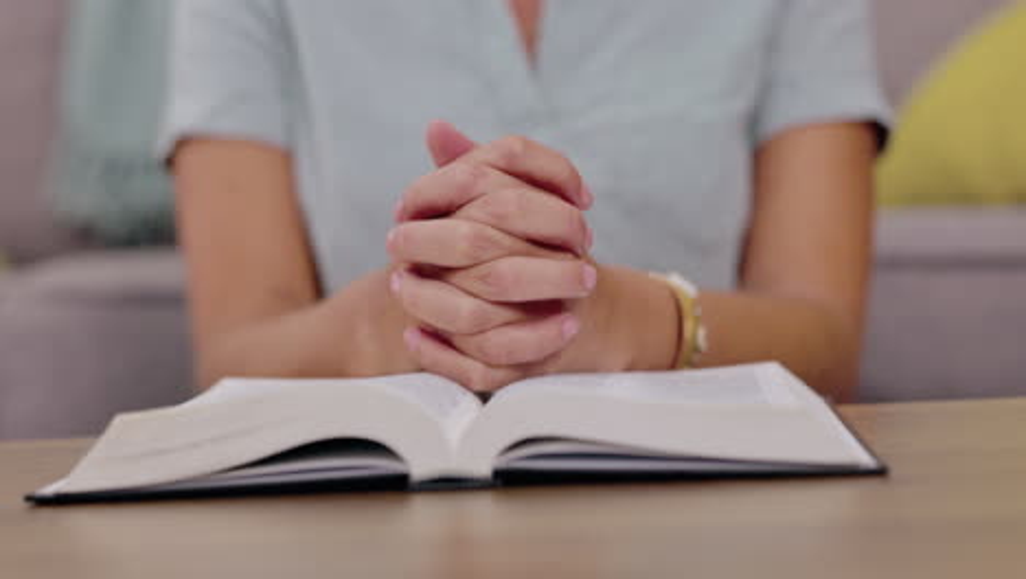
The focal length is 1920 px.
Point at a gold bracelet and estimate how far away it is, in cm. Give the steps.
Location: (687, 321)
Edge pixels: (678, 275), (693, 365)
Size in the image = sqrt((693 - 678)**2 + (365 - 275)**2) = 91 px
Real size ~ 4.2 cm
Distance = focal length * real size / size in the image = 1920 * 4.2 / 91 = 88.6 cm
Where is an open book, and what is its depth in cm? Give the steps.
Location: (470, 435)
Edge pixels: (36, 494), (838, 422)
Size in the image = sqrt((838 - 36)**2 + (494 - 422)**2) = 805 px
Real size ~ 28.5 cm
Distance = focal length * real size / size in the image = 1920 * 28.5 / 805 = 68.0 cm
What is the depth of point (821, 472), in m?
0.669
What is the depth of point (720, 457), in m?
0.670
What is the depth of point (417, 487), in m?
0.679
